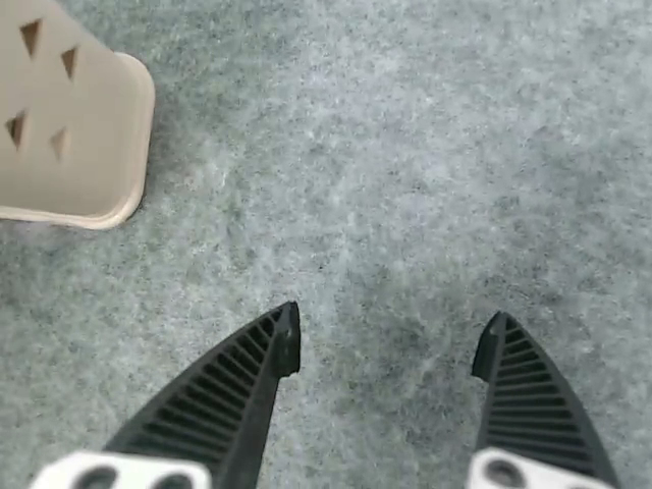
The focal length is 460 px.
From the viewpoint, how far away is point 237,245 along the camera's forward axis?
179 mm

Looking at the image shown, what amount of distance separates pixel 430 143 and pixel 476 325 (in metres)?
0.074

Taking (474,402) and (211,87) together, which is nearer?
(474,402)

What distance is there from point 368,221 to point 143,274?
0.090 m

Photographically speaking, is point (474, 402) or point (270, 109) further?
point (270, 109)

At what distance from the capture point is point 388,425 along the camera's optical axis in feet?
0.502

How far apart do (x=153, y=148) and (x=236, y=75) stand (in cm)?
4.9

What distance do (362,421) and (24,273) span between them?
144 millimetres

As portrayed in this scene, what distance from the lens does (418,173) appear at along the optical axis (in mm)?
180

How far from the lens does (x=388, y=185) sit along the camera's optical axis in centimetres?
18.0

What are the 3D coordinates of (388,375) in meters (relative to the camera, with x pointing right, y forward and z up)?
(0.018, 0.158, -0.045)

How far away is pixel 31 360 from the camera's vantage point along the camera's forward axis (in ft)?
0.565

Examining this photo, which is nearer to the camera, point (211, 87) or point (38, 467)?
point (38, 467)

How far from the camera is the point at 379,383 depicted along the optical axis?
6.20 inches

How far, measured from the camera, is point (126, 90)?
0.617ft

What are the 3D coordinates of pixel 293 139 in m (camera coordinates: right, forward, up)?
(-0.017, 0.191, 0.044)

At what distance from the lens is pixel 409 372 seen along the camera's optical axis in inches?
6.19

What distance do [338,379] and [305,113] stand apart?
109mm

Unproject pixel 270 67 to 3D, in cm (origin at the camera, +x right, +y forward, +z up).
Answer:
(-2.9, 20.4, 7.9)

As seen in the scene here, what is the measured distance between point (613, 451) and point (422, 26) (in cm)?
17.7

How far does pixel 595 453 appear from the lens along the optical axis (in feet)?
0.259
